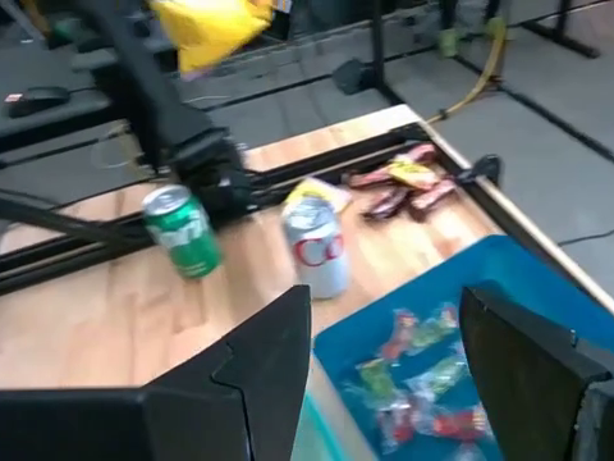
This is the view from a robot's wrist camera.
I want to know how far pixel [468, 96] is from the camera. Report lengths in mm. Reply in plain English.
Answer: Looks like 2410mm.
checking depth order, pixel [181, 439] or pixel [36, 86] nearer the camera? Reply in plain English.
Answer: Closer: pixel [181, 439]
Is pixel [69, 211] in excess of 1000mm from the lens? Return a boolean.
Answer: false
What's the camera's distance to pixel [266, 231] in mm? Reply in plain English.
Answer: The depth is 638mm.
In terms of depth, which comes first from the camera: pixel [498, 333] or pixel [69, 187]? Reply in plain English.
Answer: Pixel [498, 333] is closer to the camera.
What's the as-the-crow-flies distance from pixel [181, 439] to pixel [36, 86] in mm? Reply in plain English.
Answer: They're about 1249mm apart.
